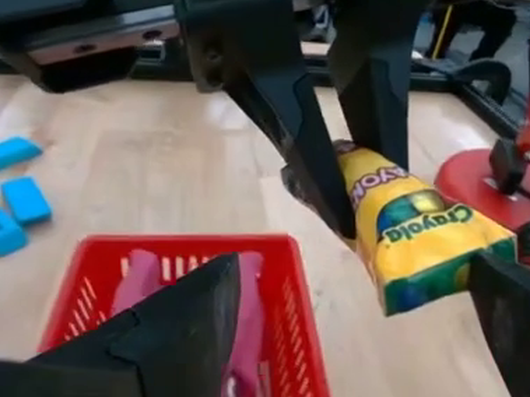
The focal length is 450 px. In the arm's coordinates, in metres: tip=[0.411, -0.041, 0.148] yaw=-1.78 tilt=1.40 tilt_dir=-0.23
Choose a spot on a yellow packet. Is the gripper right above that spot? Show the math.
Yellow packet: pixel (424, 234)
Going straight down, the gripper lands at: (355, 268)
Gap right in the image ≈ 0.015 m
Gap up in the image ≈ -0.001 m
Image right, in the arm's axes = (cos(yaw), sin(yaw)) = (cos(-1.78), sin(-1.78)) = (-0.208, -0.978)
Image up, in the arm's axes = (-sin(yaw), cos(yaw)) = (0.978, -0.208)
Move = gap right × image right + gap up × image up = 0.015 × (-0.208, -0.978) + (-0.001) × (0.978, -0.208) = (-0.004, -0.014) m
New position = tip + move = (0.411, -0.041) + (-0.004, -0.014) = (0.407, -0.055) m
Distance to move = √((-0.004)² + (-0.014)²) = 0.015 m
Lined up (within 0.02 m)? 0.015 < 0.02, so yes
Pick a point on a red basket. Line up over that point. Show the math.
Red basket: pixel (292, 373)
Going straight down, the gripper lands at: (355, 268)
Gap right in the image ≈ -0.007 m
Gap up in the image ≈ 0.048 m (measured in the arm's xy plane; from this camera angle, the point appears below the landing spot)
Image right, in the arm's axes = (cos(yaw), sin(yaw)) = (cos(-1.78), sin(-1.78)) = (-0.208, -0.978)
Image up, in the arm's axes = (-sin(yaw), cos(yaw)) = (0.978, -0.208)
Move = gap right × image right + gap up × image up = -0.007 × (-0.208, -0.978) + 0.048 × (0.978, -0.208) = (0.048, -0.003) m
New position = tip + move = (0.411, -0.041) + (0.048, -0.003) = (0.459, -0.044) m
Distance to move = √(0.048² + (-0.003)²) = 0.048 m
Already lined up (within 0.02 m)? 0.048 ≥ 0.02, so no
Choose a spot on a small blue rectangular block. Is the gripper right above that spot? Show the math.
Small blue rectangular block: pixel (25, 201)
Going straight down, the gripper lands at: (355, 268)
Gap right in the image ≈ -0.200 m
Gap up in the image ≈ 0.186 m
Image right, in the arm's axes = (cos(yaw), sin(yaw)) = (cos(-1.78), sin(-1.78)) = (-0.208, -0.978)
Image up, in the arm's axes = (-sin(yaw), cos(yaw)) = (0.978, -0.208)
Move = gap right × image right + gap up × image up = -0.200 × (-0.208, -0.978) + 0.186 × (0.978, -0.208) = (0.224, 0.157) m
New position = tip + move = (0.411, -0.041) + (0.224, 0.157) = (0.635, 0.116) m
Distance to move = √(0.224² + 0.157²) = 0.274 m
Lined up (within 0.02 m)? 0.274 ≥ 0.02, so no
